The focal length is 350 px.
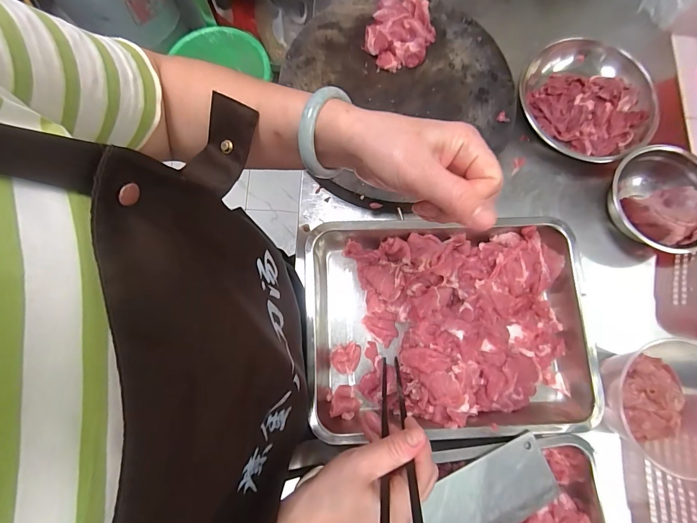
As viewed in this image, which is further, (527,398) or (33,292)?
(527,398)

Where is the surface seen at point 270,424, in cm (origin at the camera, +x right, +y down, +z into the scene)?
(-6.3, 13.3, 28.6)

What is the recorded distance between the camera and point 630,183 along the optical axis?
1.670ft

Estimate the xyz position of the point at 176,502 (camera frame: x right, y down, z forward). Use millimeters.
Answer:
(-79, 111, 162)

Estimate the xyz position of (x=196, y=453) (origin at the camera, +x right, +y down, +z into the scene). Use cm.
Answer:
(-7.5, 9.4, 17.3)

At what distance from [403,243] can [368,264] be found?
0.056 m

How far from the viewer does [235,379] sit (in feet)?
0.691

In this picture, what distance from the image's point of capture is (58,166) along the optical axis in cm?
15.5

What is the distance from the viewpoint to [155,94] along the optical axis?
272 millimetres

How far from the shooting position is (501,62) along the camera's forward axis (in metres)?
0.513

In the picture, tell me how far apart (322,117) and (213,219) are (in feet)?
0.345

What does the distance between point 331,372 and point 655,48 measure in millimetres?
751

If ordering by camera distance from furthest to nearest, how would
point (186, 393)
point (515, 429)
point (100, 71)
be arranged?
point (515, 429) > point (100, 71) > point (186, 393)

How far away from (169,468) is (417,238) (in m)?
0.366

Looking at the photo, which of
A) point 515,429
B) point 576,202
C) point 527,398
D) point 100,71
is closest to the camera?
point 100,71

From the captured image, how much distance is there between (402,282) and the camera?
0.445 m

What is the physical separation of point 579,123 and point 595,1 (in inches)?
11.29

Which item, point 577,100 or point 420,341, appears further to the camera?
point 577,100

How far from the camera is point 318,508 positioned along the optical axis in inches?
10.37

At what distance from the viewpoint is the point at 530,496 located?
15.21 inches

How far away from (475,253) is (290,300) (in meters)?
0.266

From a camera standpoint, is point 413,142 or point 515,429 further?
point 515,429

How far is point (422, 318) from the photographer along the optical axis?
1.416 ft
